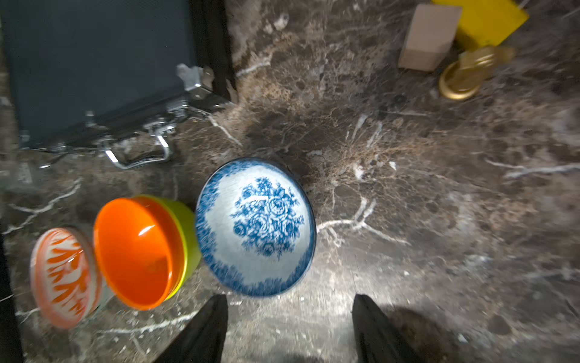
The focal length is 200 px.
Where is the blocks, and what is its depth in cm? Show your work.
Position in the image: (428, 37)
Edge pixels: (407, 30), (451, 44)
Span in the image = √((451 - 407)² + (44 - 30)²) = 46 px
Real span ≈ 3.2 cm
Depth = focal length × real span / span in the image = 200 × 3.2 / 46 = 13.9 cm
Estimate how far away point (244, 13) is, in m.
0.224
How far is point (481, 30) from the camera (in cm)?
15.2
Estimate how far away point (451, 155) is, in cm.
17.6
